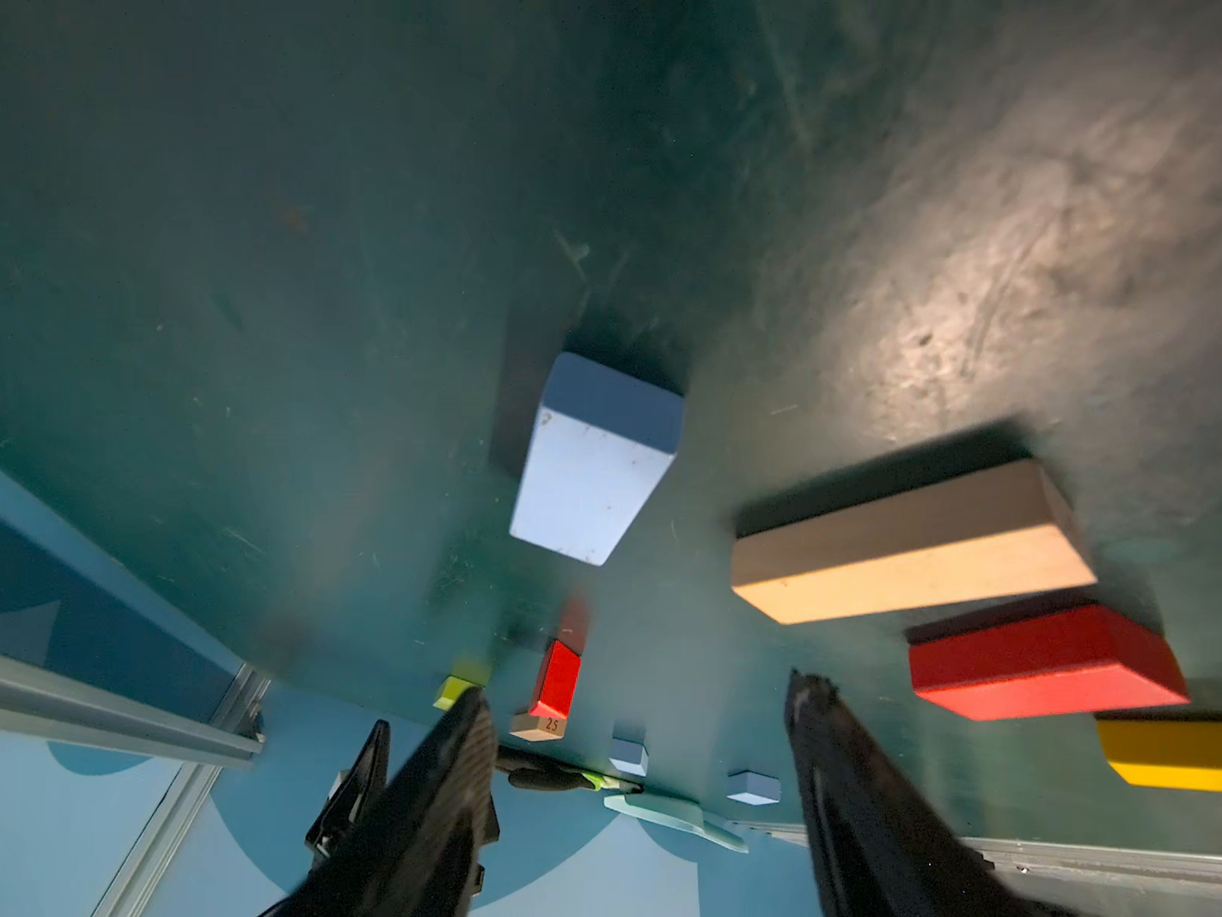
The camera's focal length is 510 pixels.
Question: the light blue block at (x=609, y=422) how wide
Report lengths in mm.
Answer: approx. 28 mm

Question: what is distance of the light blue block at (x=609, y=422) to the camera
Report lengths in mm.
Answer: approx. 102 mm

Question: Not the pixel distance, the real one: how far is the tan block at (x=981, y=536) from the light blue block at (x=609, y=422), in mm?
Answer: approx. 75 mm

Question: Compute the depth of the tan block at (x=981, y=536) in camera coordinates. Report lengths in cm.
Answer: approx. 10.0 cm

